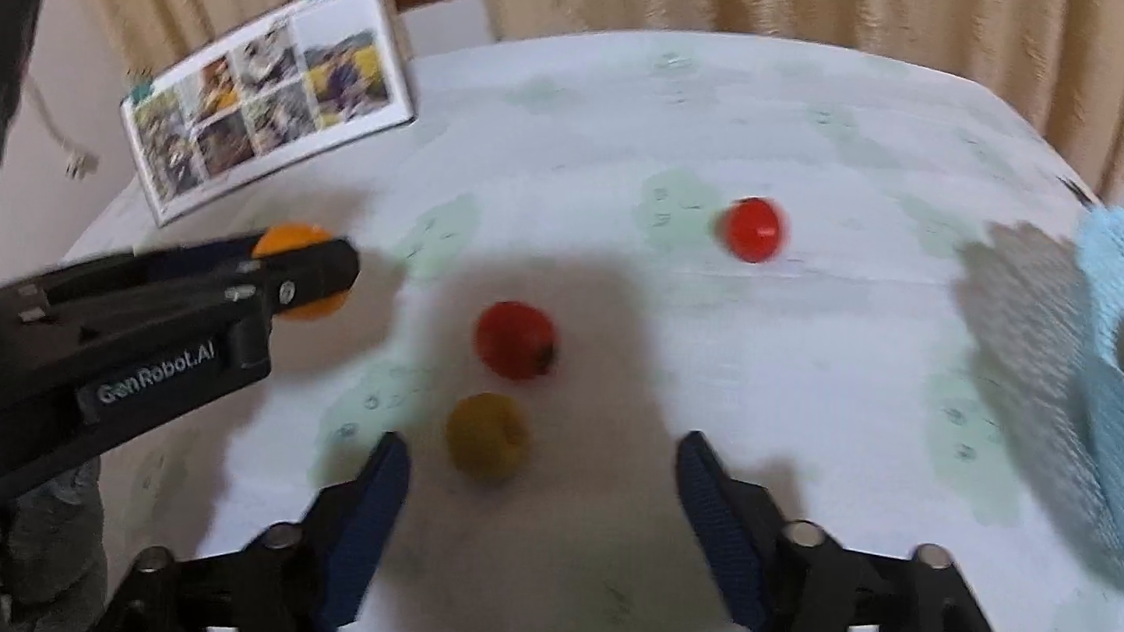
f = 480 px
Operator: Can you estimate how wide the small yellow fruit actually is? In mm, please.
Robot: 25mm.
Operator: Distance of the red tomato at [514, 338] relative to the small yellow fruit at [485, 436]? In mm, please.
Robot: 35mm.
